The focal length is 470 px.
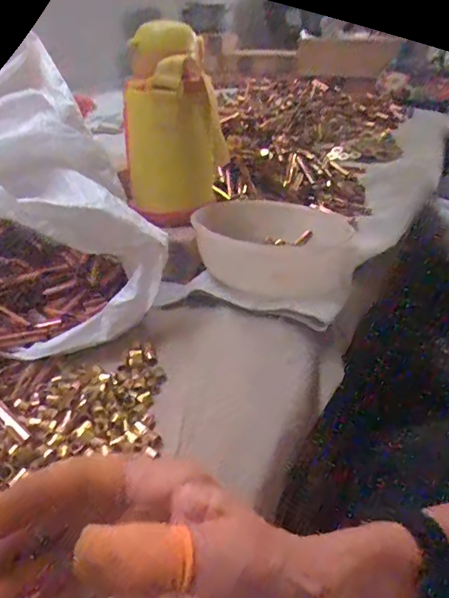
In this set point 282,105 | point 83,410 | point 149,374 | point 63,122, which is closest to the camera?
point 83,410

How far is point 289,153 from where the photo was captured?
61.6cm

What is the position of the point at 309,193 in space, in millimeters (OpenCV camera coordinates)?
(116, -144, 633)

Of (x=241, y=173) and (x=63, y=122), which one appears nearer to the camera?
(x=63, y=122)

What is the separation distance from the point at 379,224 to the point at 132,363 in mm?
412

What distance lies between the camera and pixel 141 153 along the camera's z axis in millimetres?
460

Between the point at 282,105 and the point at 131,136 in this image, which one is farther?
the point at 282,105

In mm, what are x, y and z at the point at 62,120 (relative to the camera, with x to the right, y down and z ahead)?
(-145, -159, 418)

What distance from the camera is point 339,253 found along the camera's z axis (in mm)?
496

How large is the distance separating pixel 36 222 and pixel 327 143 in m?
0.589

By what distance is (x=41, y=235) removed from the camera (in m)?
0.361

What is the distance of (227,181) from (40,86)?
225 mm

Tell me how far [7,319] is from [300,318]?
0.248m

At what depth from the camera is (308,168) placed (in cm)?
63.3

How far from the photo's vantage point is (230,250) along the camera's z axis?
1.402 ft

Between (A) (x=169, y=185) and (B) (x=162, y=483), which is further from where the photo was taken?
(A) (x=169, y=185)

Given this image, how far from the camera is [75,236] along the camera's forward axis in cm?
36.6

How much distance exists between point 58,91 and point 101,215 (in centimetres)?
16.1

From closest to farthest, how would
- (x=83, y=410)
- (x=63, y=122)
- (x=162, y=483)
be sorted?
(x=162, y=483)
(x=83, y=410)
(x=63, y=122)

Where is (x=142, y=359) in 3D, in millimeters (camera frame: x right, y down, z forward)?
(-69, 51, 394)

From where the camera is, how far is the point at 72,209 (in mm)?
355

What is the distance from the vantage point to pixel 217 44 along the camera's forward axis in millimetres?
1057
